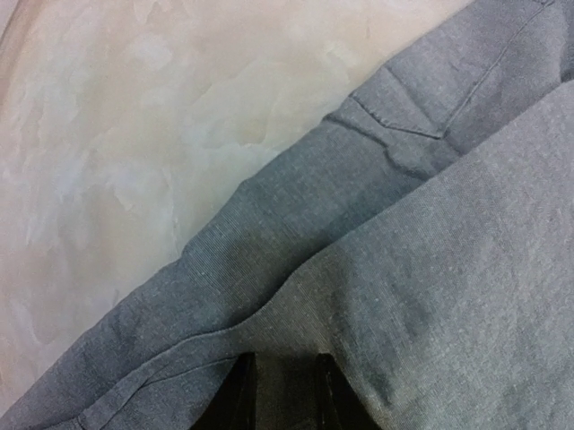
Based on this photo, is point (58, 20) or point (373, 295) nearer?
point (373, 295)

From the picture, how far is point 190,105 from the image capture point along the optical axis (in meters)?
0.107

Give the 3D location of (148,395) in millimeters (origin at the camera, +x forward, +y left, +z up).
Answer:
(92, 51, -70)

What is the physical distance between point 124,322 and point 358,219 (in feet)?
0.304

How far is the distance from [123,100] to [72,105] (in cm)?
3.0

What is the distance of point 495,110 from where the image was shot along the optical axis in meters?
0.099

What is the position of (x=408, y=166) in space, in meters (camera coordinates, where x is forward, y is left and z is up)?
(0.099, -0.042, 0.015)

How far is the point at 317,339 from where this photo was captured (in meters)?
0.091

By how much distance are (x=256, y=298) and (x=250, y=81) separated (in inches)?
3.07

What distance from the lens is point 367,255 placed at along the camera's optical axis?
0.094m

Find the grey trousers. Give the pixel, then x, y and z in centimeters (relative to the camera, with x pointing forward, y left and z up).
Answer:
(431, 269), at (9.0, -4.8, -1.9)

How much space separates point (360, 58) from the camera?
0.107 meters

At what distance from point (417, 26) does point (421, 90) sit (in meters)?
0.035

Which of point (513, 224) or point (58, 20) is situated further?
point (58, 20)

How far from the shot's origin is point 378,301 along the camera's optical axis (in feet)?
0.296

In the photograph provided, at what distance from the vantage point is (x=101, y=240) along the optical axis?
0.339 ft

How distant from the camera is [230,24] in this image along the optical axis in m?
0.111
